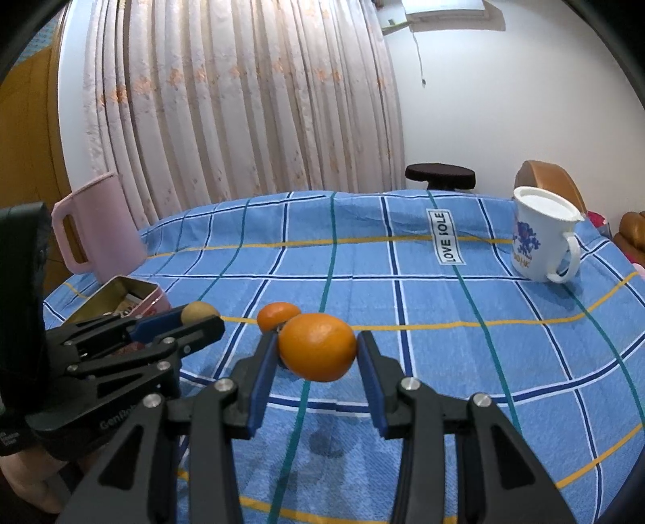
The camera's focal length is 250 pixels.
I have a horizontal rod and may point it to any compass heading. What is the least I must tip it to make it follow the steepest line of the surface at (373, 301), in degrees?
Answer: 0
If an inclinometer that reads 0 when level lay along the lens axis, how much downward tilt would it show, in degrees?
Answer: 30
